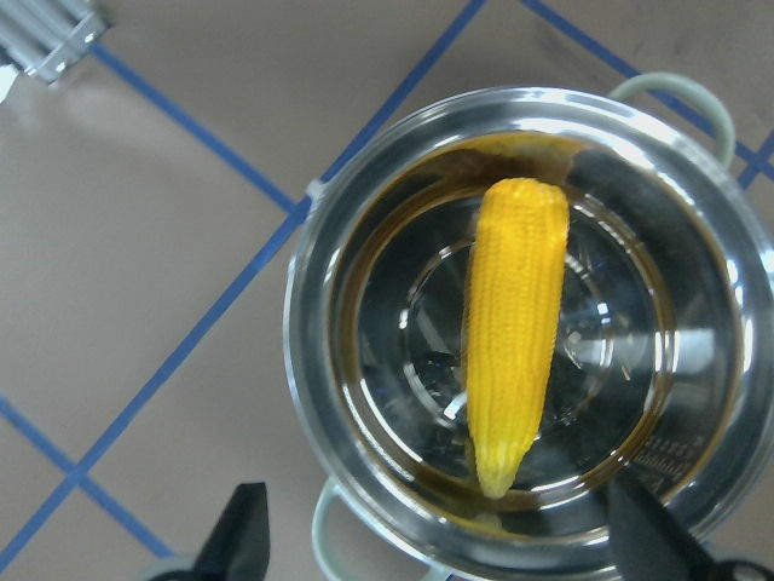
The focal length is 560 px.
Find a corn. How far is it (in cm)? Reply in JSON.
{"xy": [517, 263], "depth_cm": 29.4}
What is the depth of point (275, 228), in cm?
39.8
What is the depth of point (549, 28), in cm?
41.1
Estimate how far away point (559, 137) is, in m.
0.277
